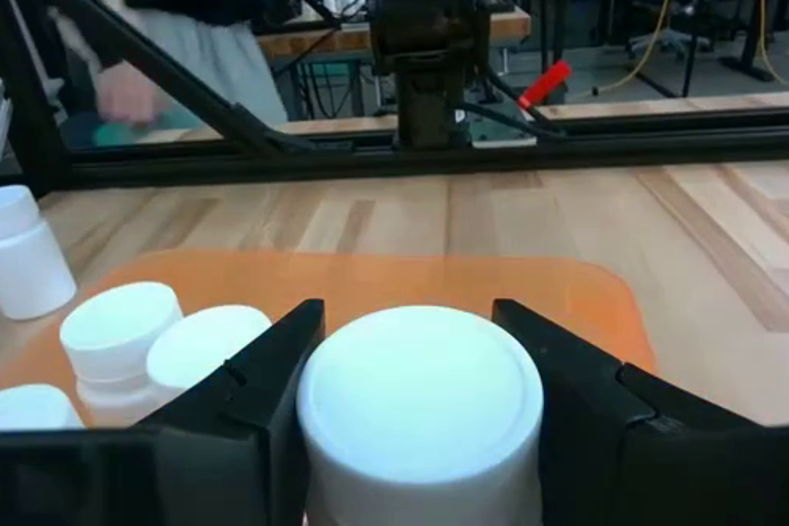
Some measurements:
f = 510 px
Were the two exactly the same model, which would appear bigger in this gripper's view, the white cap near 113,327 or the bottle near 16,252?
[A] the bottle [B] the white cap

B

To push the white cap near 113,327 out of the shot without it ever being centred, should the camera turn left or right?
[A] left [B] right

B

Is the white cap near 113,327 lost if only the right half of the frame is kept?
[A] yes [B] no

A

